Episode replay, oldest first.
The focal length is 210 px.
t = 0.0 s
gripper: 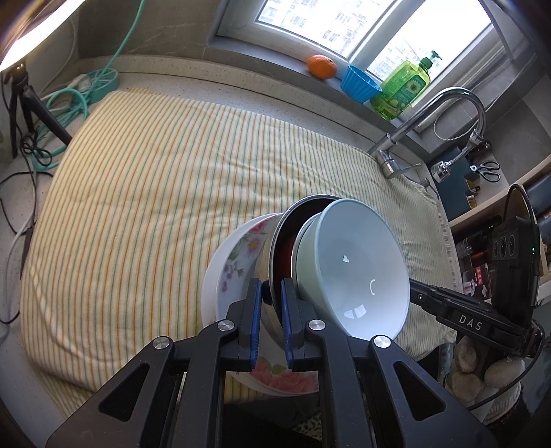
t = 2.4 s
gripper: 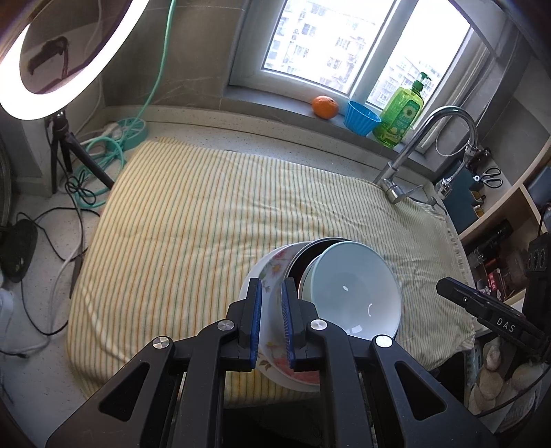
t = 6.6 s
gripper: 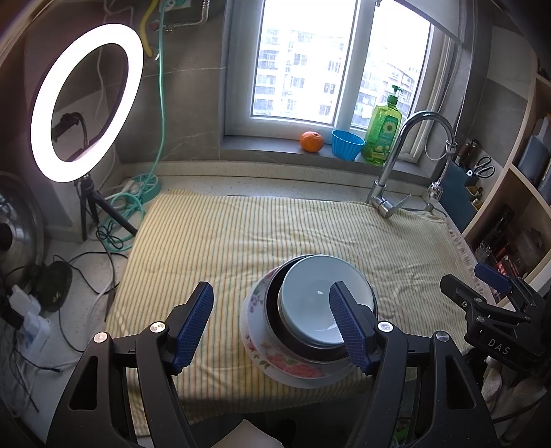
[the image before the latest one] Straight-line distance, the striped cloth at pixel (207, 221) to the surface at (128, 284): 14.8 centimeters.
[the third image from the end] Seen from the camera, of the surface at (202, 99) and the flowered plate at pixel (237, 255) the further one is the surface at (202, 99).
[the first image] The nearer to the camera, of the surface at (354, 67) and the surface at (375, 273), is the surface at (375, 273).
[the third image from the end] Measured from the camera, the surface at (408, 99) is 42.3 centimeters away.
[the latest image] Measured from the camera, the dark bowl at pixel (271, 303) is 22.3 centimeters away.
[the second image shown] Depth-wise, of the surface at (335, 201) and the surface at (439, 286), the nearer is the surface at (439, 286).
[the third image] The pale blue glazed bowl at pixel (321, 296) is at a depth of 22.8 centimeters.
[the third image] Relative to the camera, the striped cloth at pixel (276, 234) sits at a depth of 43.5 centimeters.
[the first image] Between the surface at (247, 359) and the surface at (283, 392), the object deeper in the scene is the surface at (283, 392).
